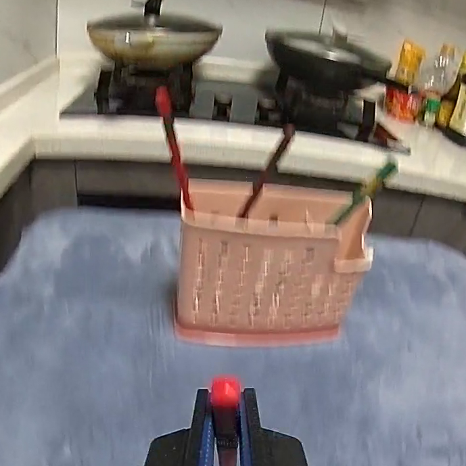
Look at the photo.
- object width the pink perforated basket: 17.9 centimetres
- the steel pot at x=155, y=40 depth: 73.4 centimetres
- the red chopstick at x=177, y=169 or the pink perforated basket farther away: the pink perforated basket
